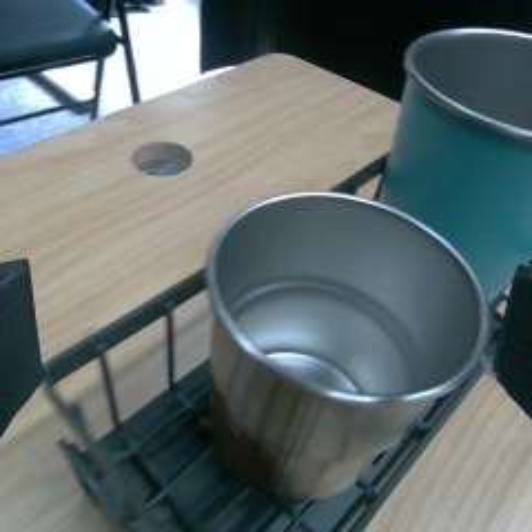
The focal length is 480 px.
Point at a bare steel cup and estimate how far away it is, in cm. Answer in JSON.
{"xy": [351, 331], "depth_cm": 18.3}
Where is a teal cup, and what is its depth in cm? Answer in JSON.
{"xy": [530, 116], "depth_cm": 20.3}
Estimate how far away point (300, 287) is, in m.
0.182
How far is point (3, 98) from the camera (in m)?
1.598
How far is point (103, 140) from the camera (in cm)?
41.0
